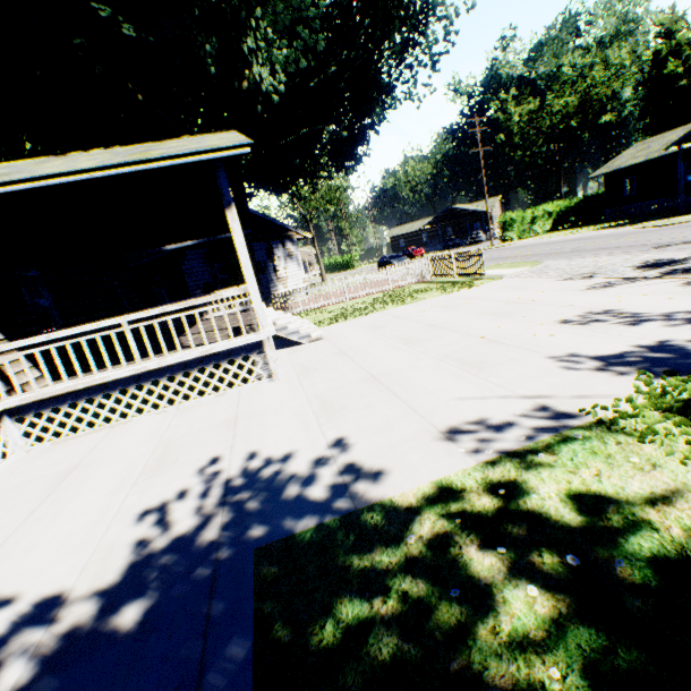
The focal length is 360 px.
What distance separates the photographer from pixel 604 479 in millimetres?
2918

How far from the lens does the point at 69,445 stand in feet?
22.4

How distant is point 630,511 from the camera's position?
101 inches

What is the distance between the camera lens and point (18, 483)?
18.5 ft

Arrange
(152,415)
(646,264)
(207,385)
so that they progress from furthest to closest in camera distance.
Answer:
(646,264), (207,385), (152,415)

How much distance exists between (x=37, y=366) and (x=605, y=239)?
81.8ft

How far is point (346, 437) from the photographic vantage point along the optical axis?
4.62 metres

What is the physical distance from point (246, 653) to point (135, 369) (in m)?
6.05

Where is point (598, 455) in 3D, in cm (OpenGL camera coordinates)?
(225, -98, -320)

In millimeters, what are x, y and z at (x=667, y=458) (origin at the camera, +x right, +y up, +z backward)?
(2672, -934, -2984)

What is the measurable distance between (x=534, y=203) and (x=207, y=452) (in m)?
81.1

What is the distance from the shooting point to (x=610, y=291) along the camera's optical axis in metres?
8.67

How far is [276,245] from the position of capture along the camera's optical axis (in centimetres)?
2551

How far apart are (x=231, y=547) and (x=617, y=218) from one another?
146 ft

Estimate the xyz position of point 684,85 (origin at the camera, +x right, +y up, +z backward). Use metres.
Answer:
(43.78, 33.55, -46.27)

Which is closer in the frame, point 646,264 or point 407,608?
point 407,608

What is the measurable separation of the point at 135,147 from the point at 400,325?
849cm

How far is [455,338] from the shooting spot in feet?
25.7

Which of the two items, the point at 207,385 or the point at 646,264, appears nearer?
the point at 207,385

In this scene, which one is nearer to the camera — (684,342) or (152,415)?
(684,342)

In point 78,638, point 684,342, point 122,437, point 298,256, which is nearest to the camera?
point 78,638

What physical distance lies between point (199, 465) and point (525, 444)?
13.0ft

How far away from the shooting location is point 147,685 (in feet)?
7.17
